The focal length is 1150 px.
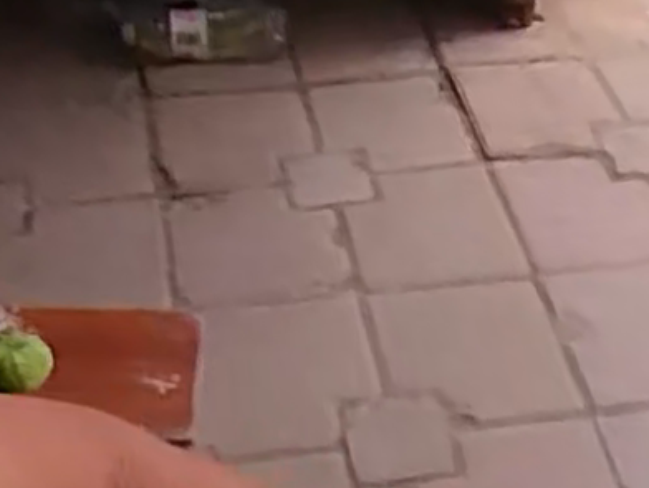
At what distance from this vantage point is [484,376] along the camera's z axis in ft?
3.854

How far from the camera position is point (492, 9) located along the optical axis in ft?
5.415

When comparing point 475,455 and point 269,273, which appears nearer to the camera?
point 475,455

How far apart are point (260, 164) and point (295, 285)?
236 mm

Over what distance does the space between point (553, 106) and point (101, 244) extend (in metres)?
0.629

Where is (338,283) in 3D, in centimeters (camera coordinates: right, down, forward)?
(1.6, 4.4, 127.5)

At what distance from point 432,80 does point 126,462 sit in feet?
4.176

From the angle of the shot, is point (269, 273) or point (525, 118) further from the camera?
point (525, 118)

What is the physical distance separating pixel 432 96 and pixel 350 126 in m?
0.120

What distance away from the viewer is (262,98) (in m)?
1.608

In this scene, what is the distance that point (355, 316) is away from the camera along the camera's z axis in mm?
1242

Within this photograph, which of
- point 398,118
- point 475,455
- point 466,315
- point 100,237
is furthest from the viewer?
point 398,118

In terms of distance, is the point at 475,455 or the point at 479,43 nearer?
the point at 475,455

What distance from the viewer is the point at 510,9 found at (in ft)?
5.322

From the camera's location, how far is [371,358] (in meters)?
1.203

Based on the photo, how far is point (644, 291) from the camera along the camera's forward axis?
1.287 metres

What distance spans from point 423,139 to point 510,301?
12.29 inches

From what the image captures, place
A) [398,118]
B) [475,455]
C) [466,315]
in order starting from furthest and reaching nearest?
1. [398,118]
2. [466,315]
3. [475,455]

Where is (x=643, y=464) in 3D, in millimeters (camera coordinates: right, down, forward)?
(316, 218, 1110)

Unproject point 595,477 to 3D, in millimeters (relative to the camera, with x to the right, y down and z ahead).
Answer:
(263, 227, 1095)

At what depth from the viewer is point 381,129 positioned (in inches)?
60.17

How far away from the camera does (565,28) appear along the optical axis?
1.679 m

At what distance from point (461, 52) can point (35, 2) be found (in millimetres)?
594
